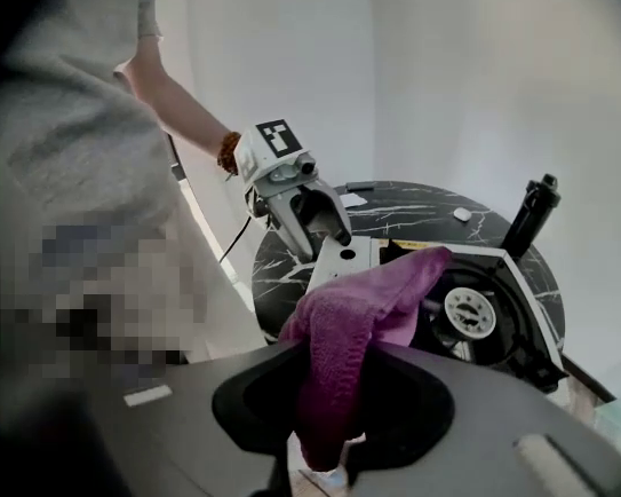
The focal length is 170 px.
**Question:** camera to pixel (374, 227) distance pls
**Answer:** 43.4 cm

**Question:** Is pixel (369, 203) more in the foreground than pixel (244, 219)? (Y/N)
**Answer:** Y

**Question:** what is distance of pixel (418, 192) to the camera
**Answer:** 57.2 cm

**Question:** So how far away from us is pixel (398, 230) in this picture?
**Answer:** 40.8 cm

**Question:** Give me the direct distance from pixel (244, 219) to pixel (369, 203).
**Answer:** 54.9 cm

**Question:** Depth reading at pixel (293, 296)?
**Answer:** 30.5 cm

